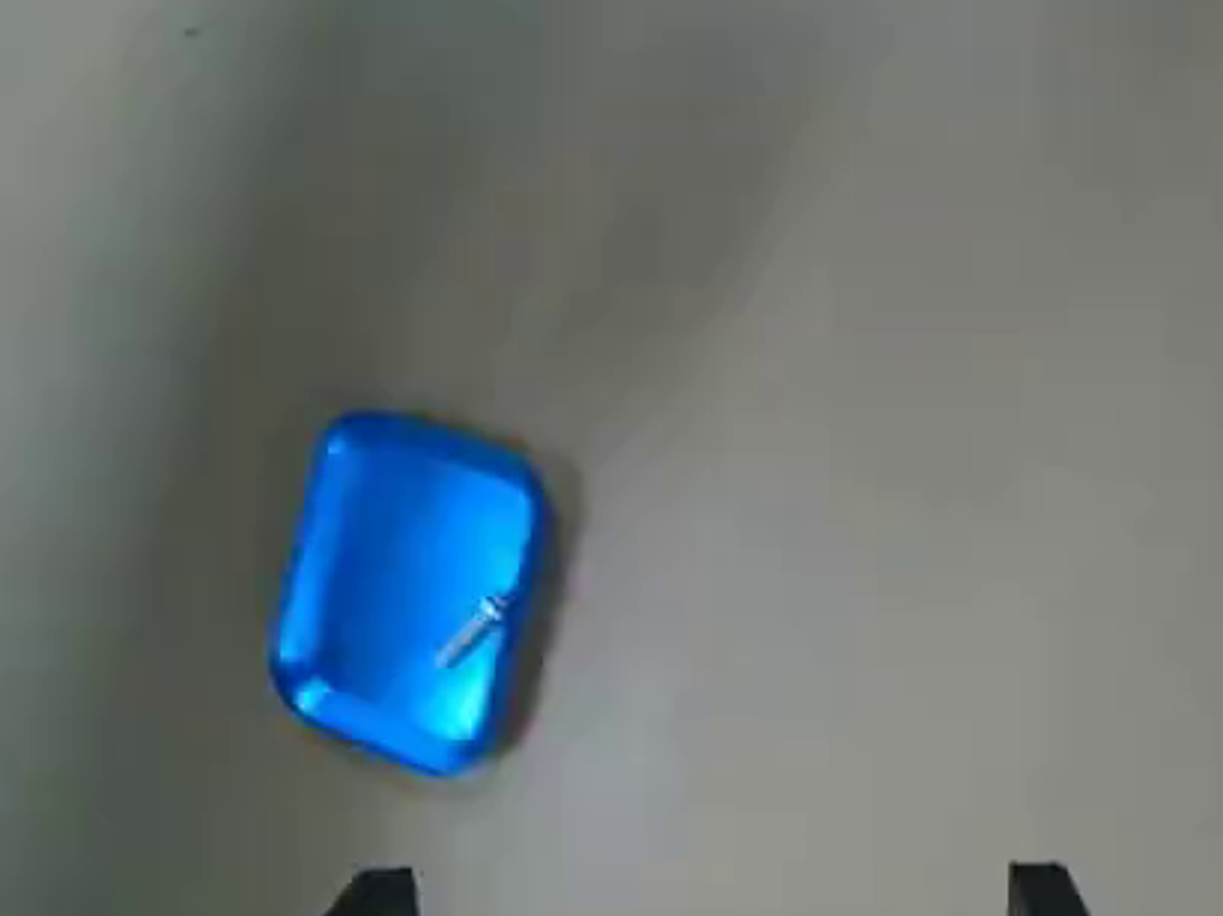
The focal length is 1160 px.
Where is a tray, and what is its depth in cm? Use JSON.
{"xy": [416, 595], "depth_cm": 37.8}
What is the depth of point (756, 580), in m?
0.349
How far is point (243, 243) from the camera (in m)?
0.416
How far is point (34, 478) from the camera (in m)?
0.446
